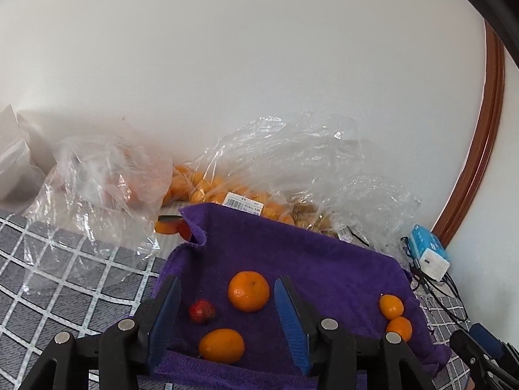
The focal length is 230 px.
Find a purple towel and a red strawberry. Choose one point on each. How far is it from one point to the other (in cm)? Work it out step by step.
Purple towel: at (324, 262), depth ≈ 30.1 cm
Red strawberry: at (202, 311), depth ≈ 18.3 cm
Difference across the image ≈ 16.0 cm
Depth difference = 30.1 - 18.3 = 11.8 cm
Distance = √(difference across the image² + depth difference²) = √(16.0² + 11.8²) = 19.9 cm
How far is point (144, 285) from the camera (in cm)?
20.5
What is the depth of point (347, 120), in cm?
27.4
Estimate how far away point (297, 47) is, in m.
0.287
